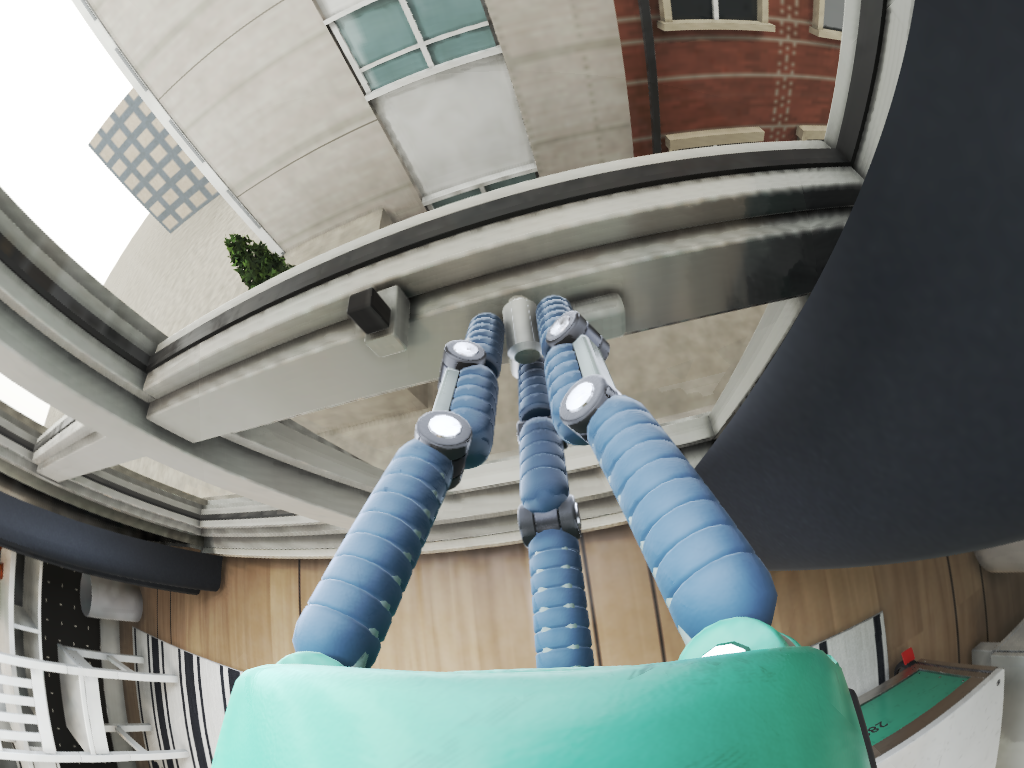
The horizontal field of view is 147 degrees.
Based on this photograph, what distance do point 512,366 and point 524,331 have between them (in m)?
0.062

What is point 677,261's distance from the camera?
21.1 cm

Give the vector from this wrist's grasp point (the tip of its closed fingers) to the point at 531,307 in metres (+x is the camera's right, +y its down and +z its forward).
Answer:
(0.003, -0.019, 0.006)

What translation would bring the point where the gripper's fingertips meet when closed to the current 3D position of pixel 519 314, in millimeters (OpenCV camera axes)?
(-3, -15, 2)

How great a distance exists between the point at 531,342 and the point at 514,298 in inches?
1.27

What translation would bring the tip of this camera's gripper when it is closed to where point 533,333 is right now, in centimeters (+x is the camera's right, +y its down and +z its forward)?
(0.3, -0.6, -0.2)

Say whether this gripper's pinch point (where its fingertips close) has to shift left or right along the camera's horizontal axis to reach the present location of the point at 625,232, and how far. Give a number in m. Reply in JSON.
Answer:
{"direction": "right", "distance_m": 0.059}

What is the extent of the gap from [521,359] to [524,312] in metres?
0.020

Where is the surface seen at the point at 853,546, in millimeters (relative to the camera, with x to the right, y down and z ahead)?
(187, 89, 148)

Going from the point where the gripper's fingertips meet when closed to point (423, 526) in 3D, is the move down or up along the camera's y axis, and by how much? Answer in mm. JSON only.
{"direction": "down", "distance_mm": 45}

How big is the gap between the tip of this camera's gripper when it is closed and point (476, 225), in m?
0.099

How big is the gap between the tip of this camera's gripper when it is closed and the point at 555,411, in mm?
67

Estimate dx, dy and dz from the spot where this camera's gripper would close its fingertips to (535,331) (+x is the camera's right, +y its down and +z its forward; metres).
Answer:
(0.004, -0.007, -0.001)

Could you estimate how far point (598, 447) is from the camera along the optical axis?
0.082 m

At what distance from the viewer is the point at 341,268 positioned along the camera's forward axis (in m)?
0.236

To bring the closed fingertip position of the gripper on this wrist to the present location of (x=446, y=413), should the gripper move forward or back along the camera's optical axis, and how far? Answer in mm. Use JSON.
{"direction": "back", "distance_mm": 61}

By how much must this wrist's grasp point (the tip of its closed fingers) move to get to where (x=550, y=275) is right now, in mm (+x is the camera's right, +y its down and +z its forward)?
(16, -47, 53)

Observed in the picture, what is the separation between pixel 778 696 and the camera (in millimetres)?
20

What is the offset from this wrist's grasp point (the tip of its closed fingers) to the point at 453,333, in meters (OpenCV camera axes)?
(-0.043, -0.018, 0.083)

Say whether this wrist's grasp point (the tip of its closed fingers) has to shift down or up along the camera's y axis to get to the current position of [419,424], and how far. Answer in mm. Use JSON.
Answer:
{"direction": "down", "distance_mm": 25}
